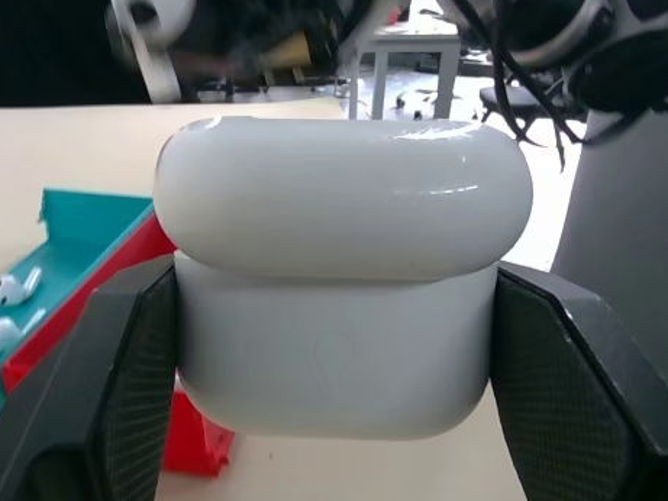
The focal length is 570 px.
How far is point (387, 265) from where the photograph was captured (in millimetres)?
79

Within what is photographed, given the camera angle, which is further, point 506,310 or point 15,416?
point 506,310

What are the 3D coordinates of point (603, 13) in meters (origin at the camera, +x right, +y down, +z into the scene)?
(0.148, -0.131, 0.325)

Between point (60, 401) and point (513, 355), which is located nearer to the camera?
point (60, 401)

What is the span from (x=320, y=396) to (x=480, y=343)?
0.084ft

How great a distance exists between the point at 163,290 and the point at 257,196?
2.2 cm

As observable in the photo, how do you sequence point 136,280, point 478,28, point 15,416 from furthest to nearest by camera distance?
point 478,28 > point 136,280 > point 15,416

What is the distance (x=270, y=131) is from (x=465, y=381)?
4.7 centimetres

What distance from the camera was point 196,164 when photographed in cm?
7.7

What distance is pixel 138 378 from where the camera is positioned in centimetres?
7.2

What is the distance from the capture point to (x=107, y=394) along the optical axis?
62 mm

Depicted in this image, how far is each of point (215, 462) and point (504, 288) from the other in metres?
0.18

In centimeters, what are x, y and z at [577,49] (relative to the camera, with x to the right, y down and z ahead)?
(13.7, -11.4, 33.4)

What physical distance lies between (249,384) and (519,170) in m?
0.05

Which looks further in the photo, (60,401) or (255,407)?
(255,407)

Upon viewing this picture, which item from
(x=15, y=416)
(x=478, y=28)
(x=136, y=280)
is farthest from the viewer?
(x=478, y=28)

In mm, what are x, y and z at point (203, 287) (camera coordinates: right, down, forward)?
(-20, 6, 87)

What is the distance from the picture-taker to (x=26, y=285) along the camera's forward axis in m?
0.35

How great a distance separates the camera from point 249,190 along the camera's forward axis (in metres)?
0.08

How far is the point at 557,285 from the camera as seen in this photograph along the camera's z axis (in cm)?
8.5

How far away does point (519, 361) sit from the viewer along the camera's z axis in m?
0.09

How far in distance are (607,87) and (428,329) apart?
1.066ft

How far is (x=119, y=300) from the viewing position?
0.254 ft
